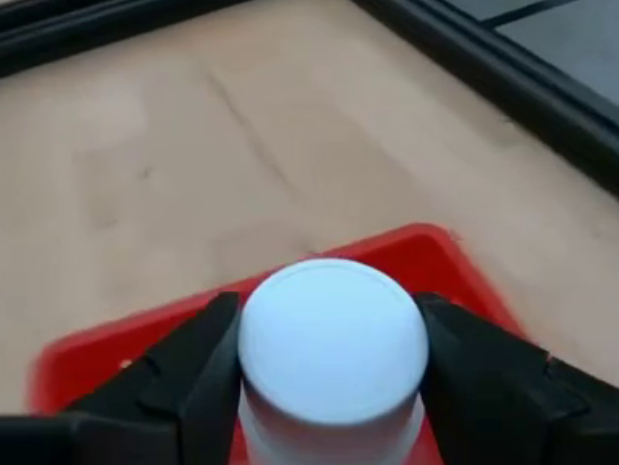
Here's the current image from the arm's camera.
Point (330, 328) appears at a camera distance of 9.5 cm.
The camera sees point (191, 339) at a depth of 7.9 cm.
Point (256, 62) sits 30.8 cm from the camera.
